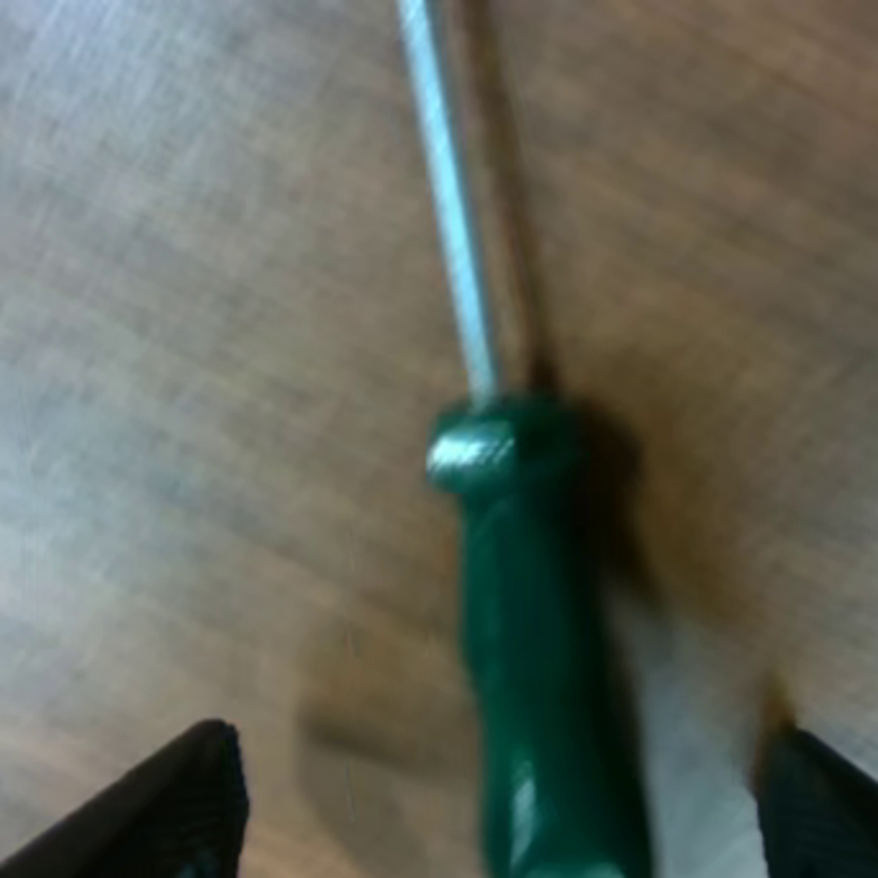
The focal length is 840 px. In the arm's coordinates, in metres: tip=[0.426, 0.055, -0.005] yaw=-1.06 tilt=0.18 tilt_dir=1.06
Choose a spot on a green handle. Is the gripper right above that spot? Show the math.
Green handle: pixel (568, 843)
Where the gripper would land: (499, 764)
Offset right in the picture ≈ 0.008 m
Offset up in the picture ≈ -0.004 m
Picture right, in the arm's axes = (cos(yaw), sin(yaw)) = (cos(-1.06), sin(-1.06)) = (0.489, -0.872)
Picture up, in the arm's axes = (-sin(yaw), cos(yaw)) = (0.872, 0.489)
Move = offset right · picture right + offset up · picture up = 0.008 · (0.489, -0.872) + (-0.004) · (0.872, 0.489) = (0.000, -0.009) m
Goal = tip + move = (0.426, 0.055) + (0.000, -0.009) = (0.426, 0.046) m
Distance to move = √(0.000² + (-0.009)²) = 0.009 m
Lined up (within 0.02 m)? 0.009 < 0.02, so yes
